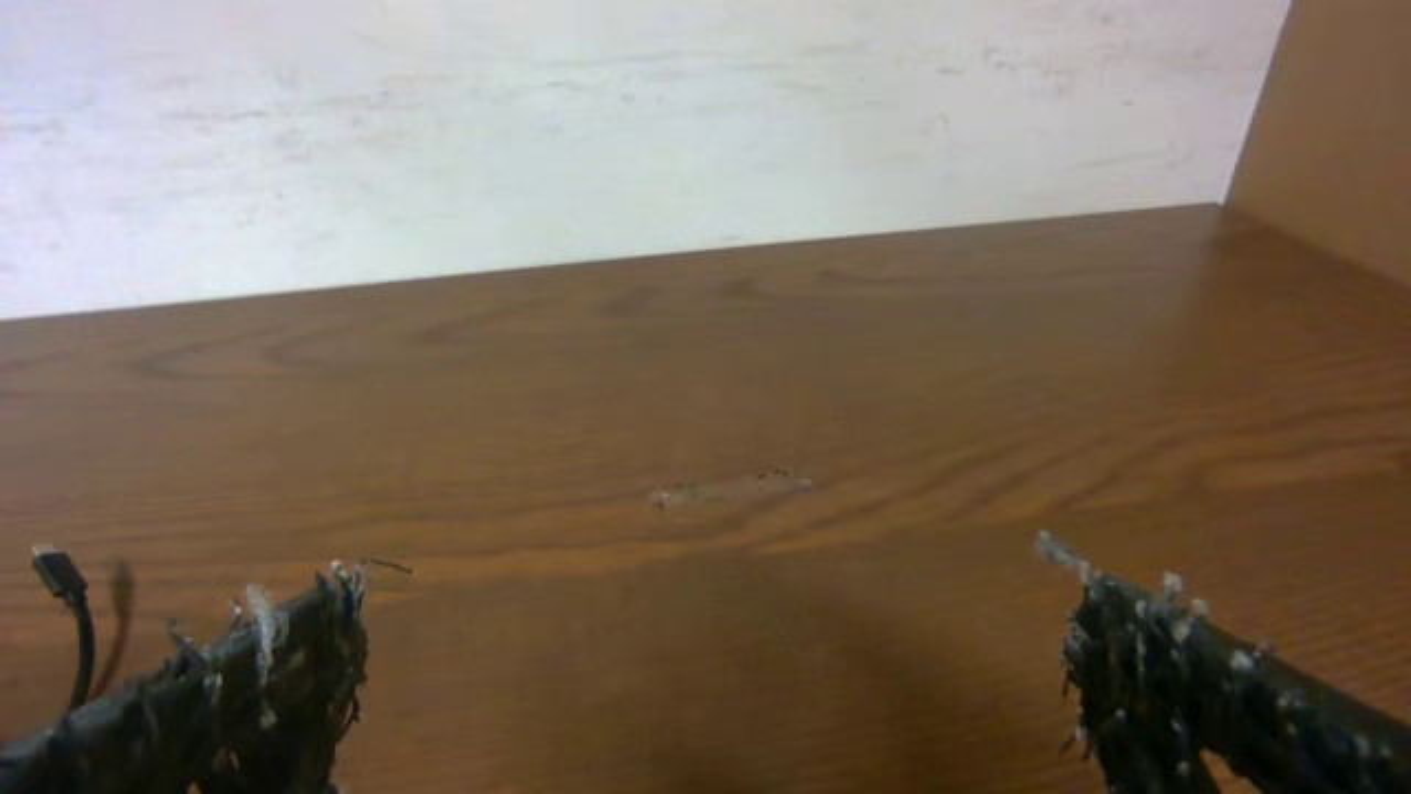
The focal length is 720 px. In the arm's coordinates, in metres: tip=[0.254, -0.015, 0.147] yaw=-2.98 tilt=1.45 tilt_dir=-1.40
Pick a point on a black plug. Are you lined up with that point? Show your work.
Black plug: pixel (62, 578)
Where the gripper would land if lowered vertically: below the picture
Offset right in the picture: about -0.295 m
Offset up in the picture: about 0.163 m
Picture right, in the arm's axes = (cos(yaw), sin(yaw)) = (cos(-2.98), sin(-2.98)) = (-0.987, -0.161)
Picture up, in the arm's axes = (-sin(yaw), cos(yaw)) = (0.161, -0.987)
Move = offset right * picture right + offset up * picture up = -0.295 * (-0.987, -0.161) + 0.163 * (0.161, -0.987) = (0.317, -0.113) m
Goal = tip + move = (0.254, -0.015) + (0.317, -0.113) = (0.571, -0.128) m
Length of the move = sqrt(0.317^2 + (-0.113)^2) = 0.337 m
Lined up (within 0.02 m)? 0.337 >= 0.02, so no
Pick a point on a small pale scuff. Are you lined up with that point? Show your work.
Small pale scuff: pixel (728, 486)
Where the gripper would land if lowered vertically: below the picture
Offset right in the picture: about 0.003 m
Offset up in the picture: about 0.221 m
Picture right, in the arm's axes = (cos(yaw), sin(yaw)) = (cos(-2.98), sin(-2.98)) = (-0.987, -0.161)
Picture up, in the arm's axes = (-sin(yaw), cos(yaw)) = (0.161, -0.987)
Move = offset right * picture right + offset up * picture up = 0.003 * (-0.987, -0.161) + 0.221 * (0.161, -0.987) = (0.033, -0.219) m
Goal = tip + move = (0.254, -0.015) + (0.033, -0.219) = (0.287, -0.234) m
Length of the move = sqrt(0.033^2 + (-0.219)^2) = 0.221 m
Lined up (within 0.02 m)? 0.221 >= 0.02, so no
